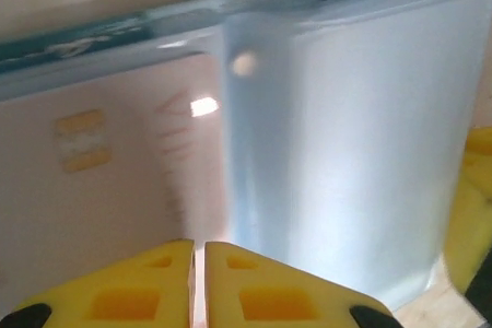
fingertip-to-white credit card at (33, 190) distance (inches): 1.5
